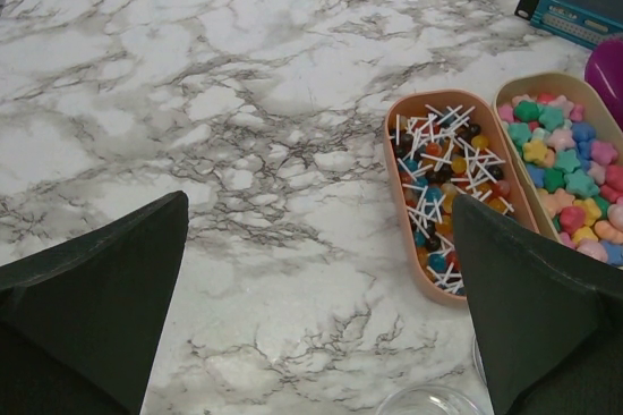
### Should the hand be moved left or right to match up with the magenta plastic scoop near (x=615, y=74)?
right

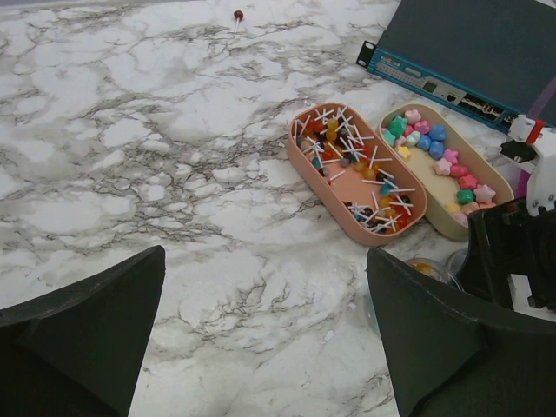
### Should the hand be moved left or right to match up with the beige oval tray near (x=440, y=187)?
right

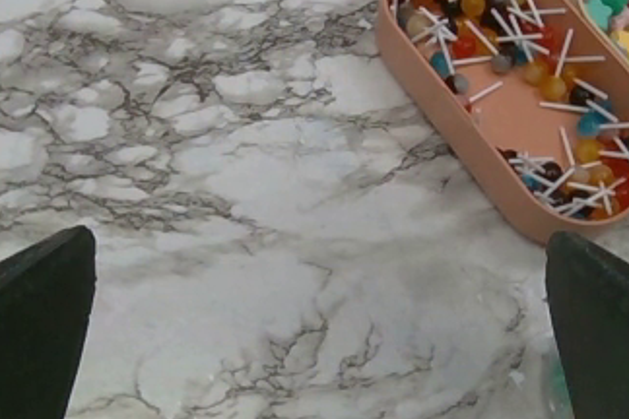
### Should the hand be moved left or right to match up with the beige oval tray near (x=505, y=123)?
right

